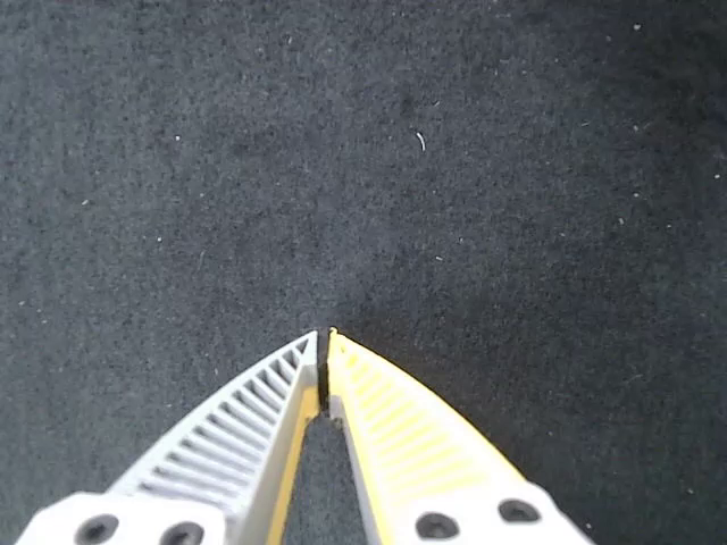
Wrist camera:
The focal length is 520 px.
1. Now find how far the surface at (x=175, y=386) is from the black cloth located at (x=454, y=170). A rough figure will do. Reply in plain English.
Just about 93 millimeters.
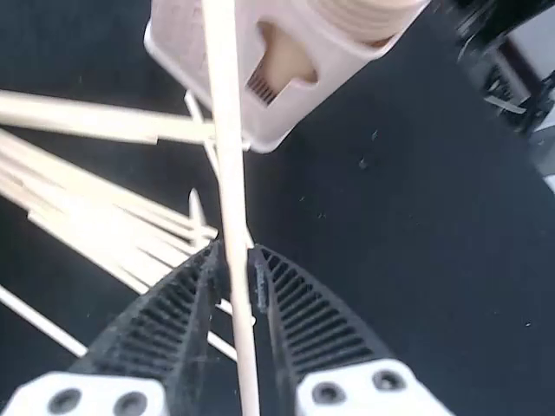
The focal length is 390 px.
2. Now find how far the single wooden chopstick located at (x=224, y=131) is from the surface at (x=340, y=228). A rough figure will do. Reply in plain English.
Just about 255 millimeters.
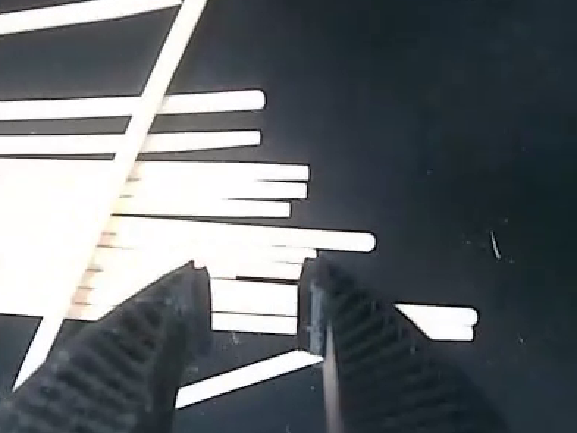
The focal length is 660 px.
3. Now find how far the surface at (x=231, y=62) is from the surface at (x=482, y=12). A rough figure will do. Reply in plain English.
Just about 75 millimeters.
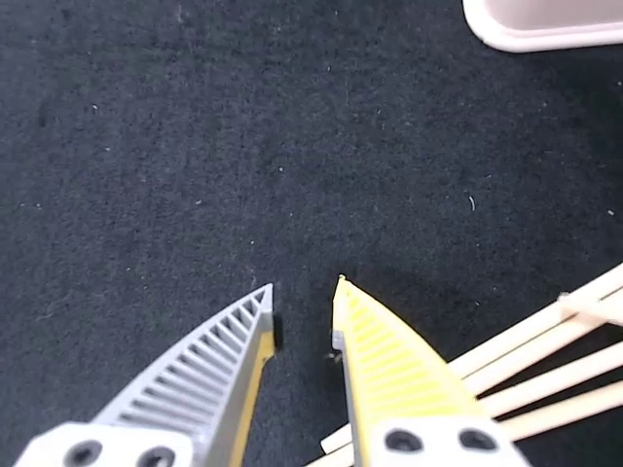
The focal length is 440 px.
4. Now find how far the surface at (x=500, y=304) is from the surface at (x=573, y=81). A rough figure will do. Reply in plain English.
Just about 82 millimeters.
